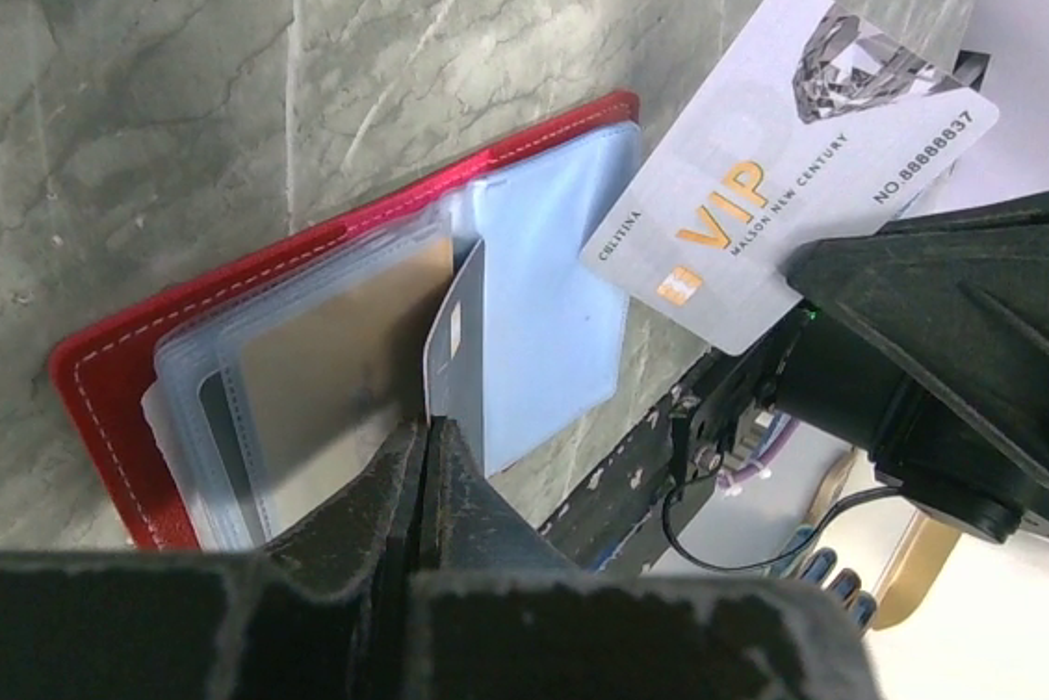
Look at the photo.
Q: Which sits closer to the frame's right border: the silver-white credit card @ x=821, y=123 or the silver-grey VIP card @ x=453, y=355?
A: the silver-white credit card
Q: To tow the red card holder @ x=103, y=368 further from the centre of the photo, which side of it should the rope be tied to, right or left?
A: left
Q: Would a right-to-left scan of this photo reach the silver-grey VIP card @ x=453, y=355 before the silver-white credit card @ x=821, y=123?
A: no
